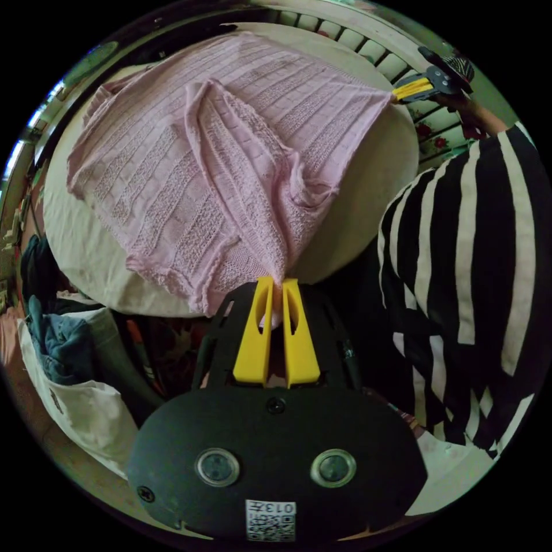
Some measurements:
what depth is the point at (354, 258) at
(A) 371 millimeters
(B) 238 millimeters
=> B
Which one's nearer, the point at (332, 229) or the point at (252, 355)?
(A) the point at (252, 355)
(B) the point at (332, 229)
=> A
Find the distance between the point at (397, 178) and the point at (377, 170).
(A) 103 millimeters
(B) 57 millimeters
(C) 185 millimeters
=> B
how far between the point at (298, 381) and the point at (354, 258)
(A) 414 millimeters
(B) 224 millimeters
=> B
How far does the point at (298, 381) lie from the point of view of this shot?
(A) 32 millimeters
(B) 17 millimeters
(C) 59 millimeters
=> C
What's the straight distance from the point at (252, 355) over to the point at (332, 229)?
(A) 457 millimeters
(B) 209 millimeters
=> B
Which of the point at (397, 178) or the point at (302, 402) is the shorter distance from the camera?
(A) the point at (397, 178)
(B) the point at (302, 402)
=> B
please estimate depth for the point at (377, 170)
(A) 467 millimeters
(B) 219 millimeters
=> B
